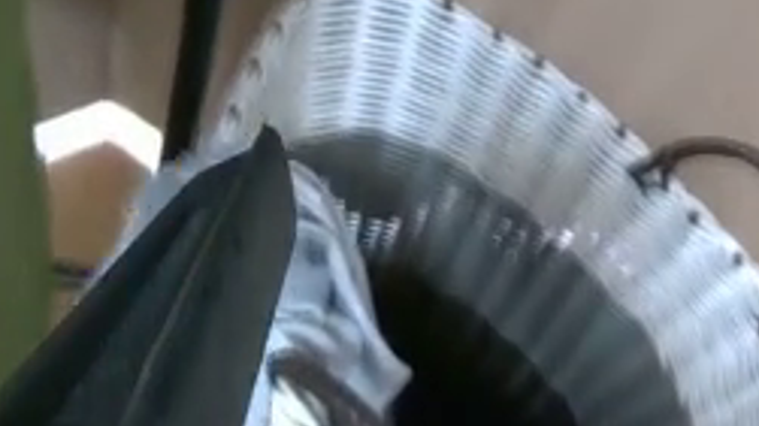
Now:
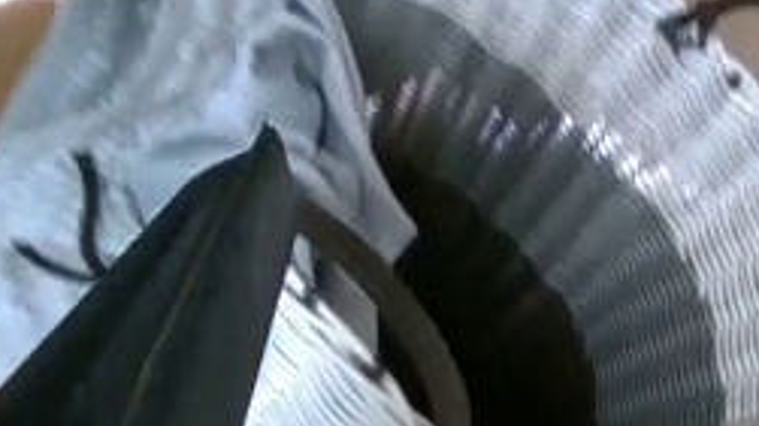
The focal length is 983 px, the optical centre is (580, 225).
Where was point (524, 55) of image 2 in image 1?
[519, 191]
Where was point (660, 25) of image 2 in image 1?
[629, 170]
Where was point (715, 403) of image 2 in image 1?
out of view
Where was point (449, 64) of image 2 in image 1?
[455, 198]
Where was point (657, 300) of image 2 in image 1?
[645, 404]
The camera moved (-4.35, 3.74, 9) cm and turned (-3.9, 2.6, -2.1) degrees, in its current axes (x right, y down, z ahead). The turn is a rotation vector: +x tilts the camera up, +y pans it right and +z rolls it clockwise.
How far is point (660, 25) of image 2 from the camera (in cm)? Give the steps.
In image 1: (629, 170)
Lens distortion: small
Corrected for the turn = (629, 170) rotated by (3.9, -2.6, 2.1) degrees = (588, 104)
Parallax in y = 104 - 25 = 79 px
Pixels from centre = 104 - 225 = -121 px
Depth = (focal length * move down - pixels from centre * move ahead) / parallax = (983 * 3.74 - (-121) * 9) / 79 = (3676.42 - (-1089)) / 79 = 4765.42 / 79 = 60.3 cm
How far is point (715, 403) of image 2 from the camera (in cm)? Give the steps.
In image 1: out of view, so can't triangulate
Estimated depth ~ 64.2 cm
